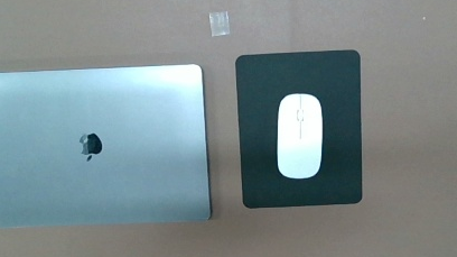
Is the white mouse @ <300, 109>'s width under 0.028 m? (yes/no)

No

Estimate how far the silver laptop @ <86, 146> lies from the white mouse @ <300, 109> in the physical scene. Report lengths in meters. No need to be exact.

The distance is about 0.29 m.

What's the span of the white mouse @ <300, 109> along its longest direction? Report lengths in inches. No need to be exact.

I make the white mouse @ <300, 109> about 5 in.

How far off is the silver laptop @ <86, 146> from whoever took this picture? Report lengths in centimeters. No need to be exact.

Around 58 cm.

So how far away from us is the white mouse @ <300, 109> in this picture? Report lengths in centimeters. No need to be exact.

About 58 cm.

